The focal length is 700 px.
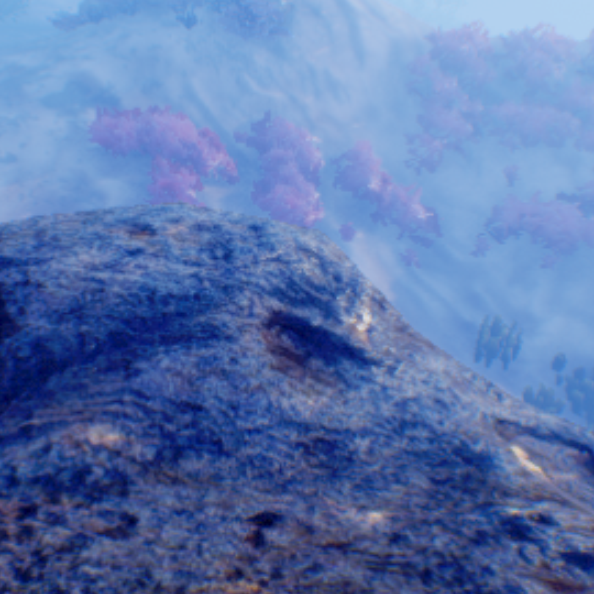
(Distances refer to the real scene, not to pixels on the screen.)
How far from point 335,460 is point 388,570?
0.98m

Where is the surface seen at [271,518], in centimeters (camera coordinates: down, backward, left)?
(96, -317, 13)

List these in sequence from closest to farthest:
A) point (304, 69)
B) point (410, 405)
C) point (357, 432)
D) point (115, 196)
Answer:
point (357, 432) < point (410, 405) < point (115, 196) < point (304, 69)

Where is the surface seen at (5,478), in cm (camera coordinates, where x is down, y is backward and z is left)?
(80, -310, 131)

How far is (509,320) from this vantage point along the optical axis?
13.5m

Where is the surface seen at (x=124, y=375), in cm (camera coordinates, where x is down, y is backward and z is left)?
(42, -385, 97)

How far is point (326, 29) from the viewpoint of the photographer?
16650 millimetres

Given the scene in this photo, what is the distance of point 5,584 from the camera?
8.12ft

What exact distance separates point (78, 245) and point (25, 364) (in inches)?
31.9

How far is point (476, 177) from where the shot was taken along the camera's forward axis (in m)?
16.4

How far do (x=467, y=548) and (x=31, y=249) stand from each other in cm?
293

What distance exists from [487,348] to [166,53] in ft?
29.7

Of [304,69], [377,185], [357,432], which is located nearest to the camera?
[357,432]

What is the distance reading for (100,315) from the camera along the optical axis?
402 centimetres

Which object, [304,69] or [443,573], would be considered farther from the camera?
[304,69]

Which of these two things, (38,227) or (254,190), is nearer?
(38,227)

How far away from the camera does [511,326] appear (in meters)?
14.1

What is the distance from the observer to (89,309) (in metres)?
4.01

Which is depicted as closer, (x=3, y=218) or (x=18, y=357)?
(x=18, y=357)

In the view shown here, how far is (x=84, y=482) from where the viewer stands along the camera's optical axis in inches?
126

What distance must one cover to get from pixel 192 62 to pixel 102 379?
12562mm

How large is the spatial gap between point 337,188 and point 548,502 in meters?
11.5

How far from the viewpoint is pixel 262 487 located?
11.3 ft
